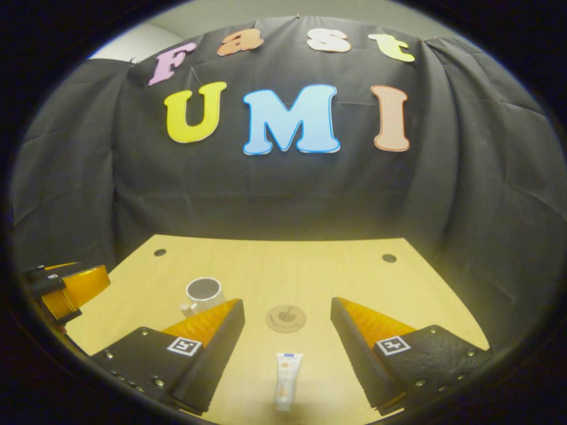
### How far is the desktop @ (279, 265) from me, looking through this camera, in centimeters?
57.8

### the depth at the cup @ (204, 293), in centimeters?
36.5

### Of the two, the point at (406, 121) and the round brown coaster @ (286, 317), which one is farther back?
point at (406, 121)

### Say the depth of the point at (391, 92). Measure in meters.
0.513

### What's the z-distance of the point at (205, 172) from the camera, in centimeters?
71.8

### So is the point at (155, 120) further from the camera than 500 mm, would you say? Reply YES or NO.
YES.

